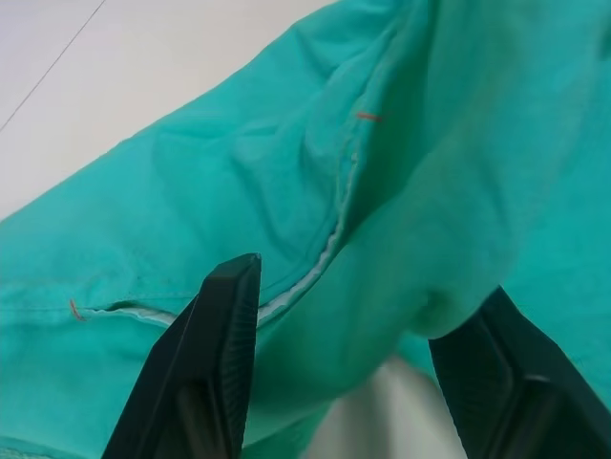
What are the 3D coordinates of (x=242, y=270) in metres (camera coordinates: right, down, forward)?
(-0.014, 0.008, 0.081)

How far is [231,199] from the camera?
14.6 cm

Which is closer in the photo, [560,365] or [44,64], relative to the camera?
[560,365]

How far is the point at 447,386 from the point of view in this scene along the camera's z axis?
7.5cm

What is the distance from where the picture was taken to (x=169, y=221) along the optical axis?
0.485ft

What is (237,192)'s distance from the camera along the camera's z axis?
14.7 cm

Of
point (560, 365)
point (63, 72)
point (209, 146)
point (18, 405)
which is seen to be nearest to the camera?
point (560, 365)

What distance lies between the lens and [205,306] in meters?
0.072

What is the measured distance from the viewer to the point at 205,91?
20.4 cm

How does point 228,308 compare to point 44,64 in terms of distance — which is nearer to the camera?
point 228,308

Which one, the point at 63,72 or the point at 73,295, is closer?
the point at 73,295

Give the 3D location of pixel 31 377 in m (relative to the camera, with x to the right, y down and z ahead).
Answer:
(-0.092, 0.049, 0.124)

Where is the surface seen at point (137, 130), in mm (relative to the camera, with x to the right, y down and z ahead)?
(-86, -52, 191)

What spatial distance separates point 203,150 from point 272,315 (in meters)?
0.091

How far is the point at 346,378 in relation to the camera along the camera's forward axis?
7.4 cm

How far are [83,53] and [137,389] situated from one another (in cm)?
25.6

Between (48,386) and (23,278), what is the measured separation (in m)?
0.043

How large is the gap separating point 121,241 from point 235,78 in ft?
0.358

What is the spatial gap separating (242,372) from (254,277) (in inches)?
0.78

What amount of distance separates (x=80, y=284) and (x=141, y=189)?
0.047 m

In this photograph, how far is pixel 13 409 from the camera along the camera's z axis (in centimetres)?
11.9

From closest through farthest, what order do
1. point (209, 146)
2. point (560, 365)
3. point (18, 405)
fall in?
point (560, 365), point (18, 405), point (209, 146)

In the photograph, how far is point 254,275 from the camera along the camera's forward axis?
0.275ft
